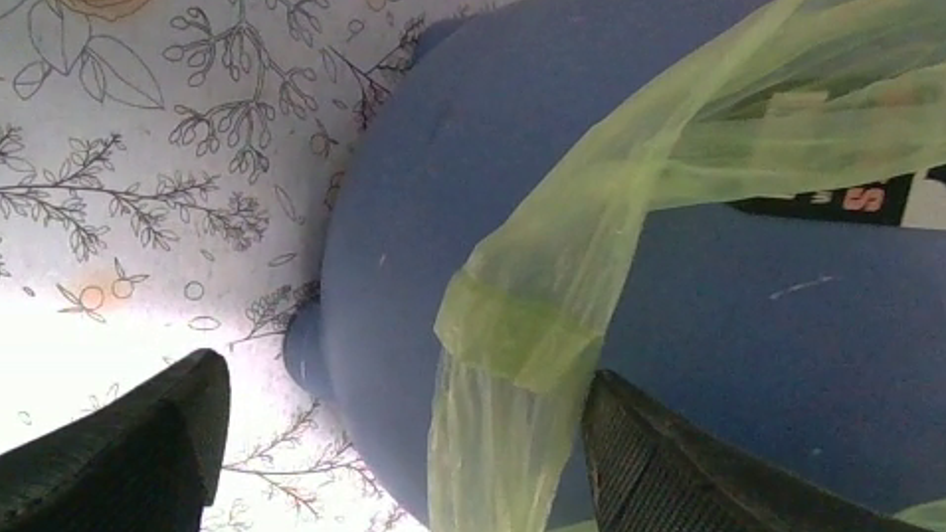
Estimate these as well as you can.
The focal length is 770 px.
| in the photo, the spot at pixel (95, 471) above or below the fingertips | below |
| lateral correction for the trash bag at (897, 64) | right |
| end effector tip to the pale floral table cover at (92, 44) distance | 12.2 centimeters |
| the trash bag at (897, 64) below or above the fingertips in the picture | above |
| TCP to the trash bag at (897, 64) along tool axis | 3.5 centimeters |
